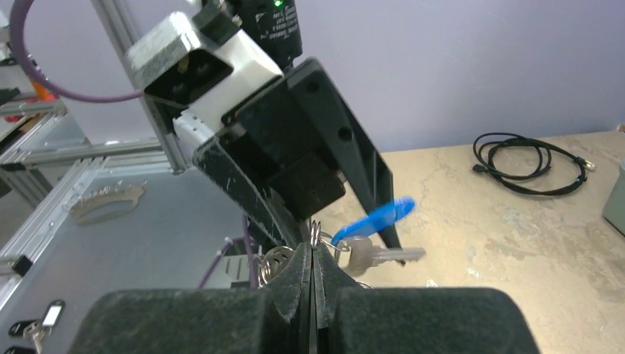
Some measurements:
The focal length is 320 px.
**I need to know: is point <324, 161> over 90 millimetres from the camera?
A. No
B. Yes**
B

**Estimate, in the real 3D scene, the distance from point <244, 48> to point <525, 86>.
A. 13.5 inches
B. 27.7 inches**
B

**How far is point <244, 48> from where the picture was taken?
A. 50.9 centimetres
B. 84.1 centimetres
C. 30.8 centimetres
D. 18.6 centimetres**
D

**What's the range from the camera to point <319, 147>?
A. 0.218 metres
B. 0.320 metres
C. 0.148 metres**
A

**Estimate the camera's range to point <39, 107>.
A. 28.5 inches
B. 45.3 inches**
B

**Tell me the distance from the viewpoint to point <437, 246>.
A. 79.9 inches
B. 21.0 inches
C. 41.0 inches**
B

